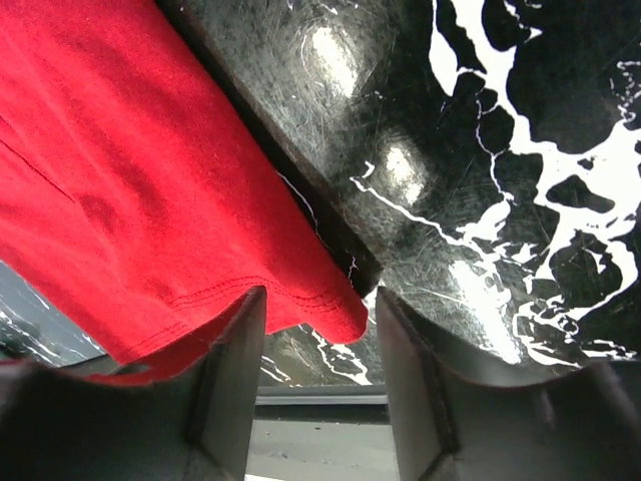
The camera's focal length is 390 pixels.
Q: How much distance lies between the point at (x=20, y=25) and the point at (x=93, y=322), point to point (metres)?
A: 0.202
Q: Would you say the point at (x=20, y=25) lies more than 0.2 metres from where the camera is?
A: no
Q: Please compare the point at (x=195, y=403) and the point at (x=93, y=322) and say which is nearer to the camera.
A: point at (x=195, y=403)
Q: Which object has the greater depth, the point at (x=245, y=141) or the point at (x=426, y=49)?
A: point at (x=245, y=141)
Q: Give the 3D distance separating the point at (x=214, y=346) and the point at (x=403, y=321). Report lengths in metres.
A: 0.049
